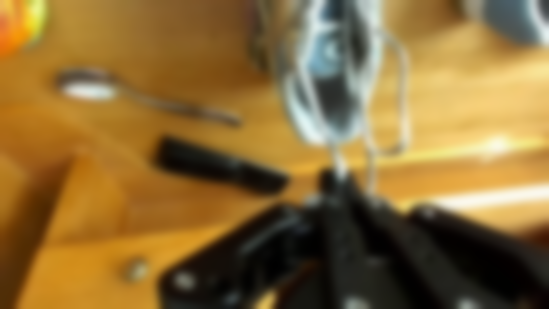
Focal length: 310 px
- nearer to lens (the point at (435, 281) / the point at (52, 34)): point at (435, 281)
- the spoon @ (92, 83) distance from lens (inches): 13
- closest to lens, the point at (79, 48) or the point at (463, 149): point at (79, 48)
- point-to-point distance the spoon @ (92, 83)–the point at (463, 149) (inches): 21
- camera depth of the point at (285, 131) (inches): 18
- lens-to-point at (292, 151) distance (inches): 19
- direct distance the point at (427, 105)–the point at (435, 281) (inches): 16
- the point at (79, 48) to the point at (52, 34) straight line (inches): 1
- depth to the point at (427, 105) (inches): 17
